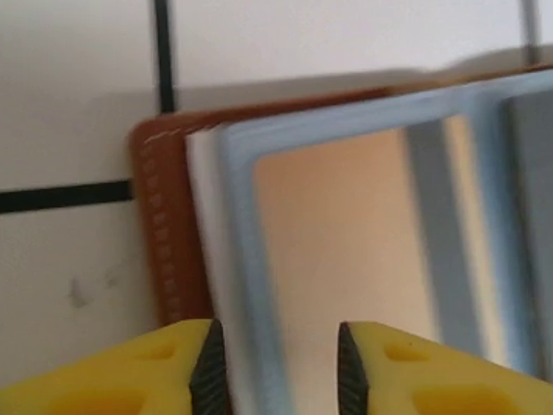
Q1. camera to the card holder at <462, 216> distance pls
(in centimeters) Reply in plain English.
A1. Roughly 13.4cm from the viewpoint.

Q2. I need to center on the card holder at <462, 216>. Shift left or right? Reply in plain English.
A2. right

